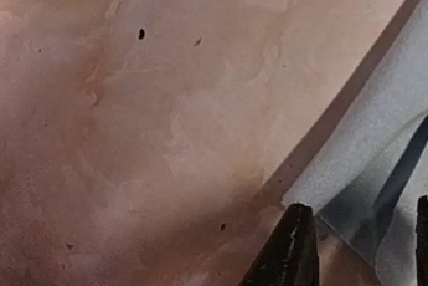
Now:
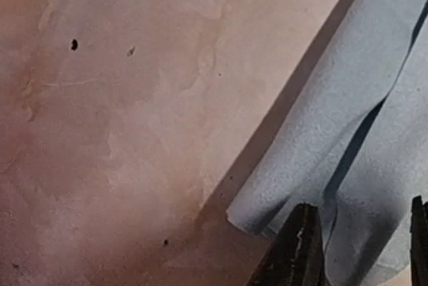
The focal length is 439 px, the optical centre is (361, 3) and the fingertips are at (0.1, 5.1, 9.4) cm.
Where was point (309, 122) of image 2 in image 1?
[370, 116]
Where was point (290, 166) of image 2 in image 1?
[348, 156]
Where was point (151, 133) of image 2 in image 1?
[215, 120]
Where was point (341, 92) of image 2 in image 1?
[403, 90]
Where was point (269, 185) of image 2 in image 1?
[325, 174]
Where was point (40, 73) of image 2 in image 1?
[105, 61]
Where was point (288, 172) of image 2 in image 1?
[345, 162]
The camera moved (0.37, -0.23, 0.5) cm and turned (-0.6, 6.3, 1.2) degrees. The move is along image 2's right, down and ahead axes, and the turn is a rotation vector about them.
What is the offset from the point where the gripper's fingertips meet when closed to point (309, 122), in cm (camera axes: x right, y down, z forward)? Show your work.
Match in image 1: (370, 116)
Lens distortion: too large to triangulate
Estimated depth ~ 10.7 cm
Right of the camera = (x - centre x) * depth / focal length = (309 - 361) * 10.7 / 439 = -1.3 cm
Down from the camera = (y - centre y) * depth / focal length = (122 - 3) * 10.7 / 439 = 2.9 cm
From the fingertips = (right, down, depth) - fingertips = (-1.3, 2.9, 10.7) - (0.1, 5.1, 9.4) = (-1.4, -2.2, 1.3) cm
Would closing now pinch that exact spot? no
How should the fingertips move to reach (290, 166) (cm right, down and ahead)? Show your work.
Match in image 1: (348, 156)
Lens distortion: too large to triangulate
Estimated depth ~ 10.2 cm
Right of the camera ~ -1.7 cm
Down from the camera ~ 4.0 cm
From the fingertips = (right, down, depth) - fingertips = (-1.7, 4.0, 10.2) - (0.1, 5.1, 9.4) = (-1.8, -1.1, 0.8) cm
Would closing now pinch that exact spot? maybe
